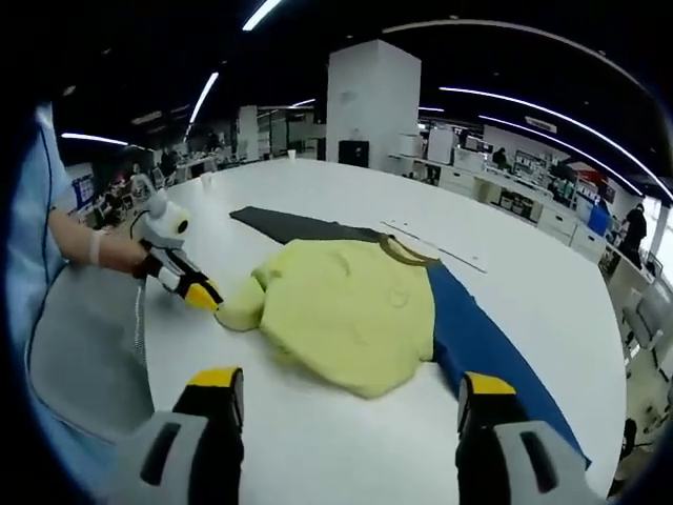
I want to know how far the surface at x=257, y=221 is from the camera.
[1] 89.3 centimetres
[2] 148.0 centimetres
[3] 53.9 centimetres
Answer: 3
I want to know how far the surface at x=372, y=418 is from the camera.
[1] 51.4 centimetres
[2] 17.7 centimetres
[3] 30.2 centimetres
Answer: 2
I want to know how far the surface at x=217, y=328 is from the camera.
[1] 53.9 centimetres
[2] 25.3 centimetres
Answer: 2
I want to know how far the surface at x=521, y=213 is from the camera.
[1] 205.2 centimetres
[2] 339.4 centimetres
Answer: 2
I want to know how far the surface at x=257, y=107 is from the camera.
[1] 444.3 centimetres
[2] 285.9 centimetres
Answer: 1
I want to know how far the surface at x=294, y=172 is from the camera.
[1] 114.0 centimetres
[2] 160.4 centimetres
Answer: 1
